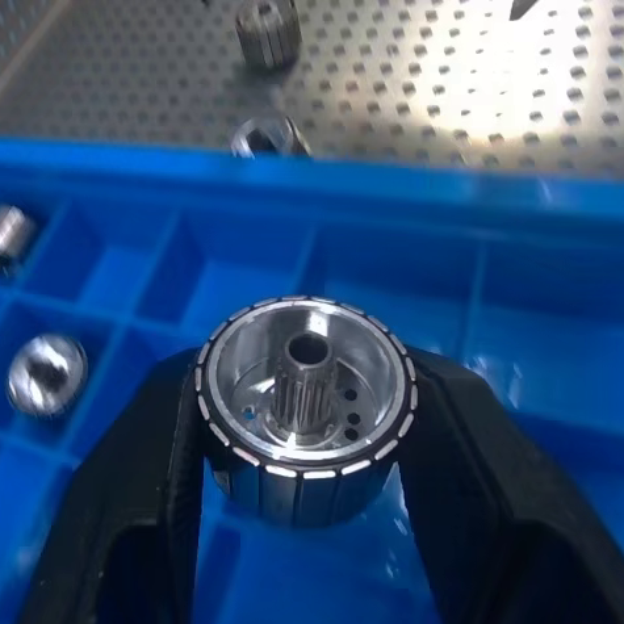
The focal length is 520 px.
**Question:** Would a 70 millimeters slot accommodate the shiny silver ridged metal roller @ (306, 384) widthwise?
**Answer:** Yep.

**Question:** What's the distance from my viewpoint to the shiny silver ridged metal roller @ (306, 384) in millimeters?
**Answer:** Approx. 80 millimeters.

